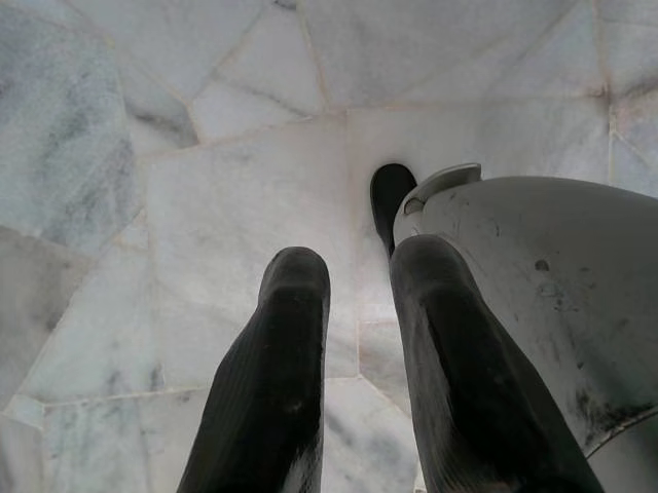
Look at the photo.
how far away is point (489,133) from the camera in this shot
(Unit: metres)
0.60
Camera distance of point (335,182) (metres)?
0.62
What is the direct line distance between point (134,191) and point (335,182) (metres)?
0.31
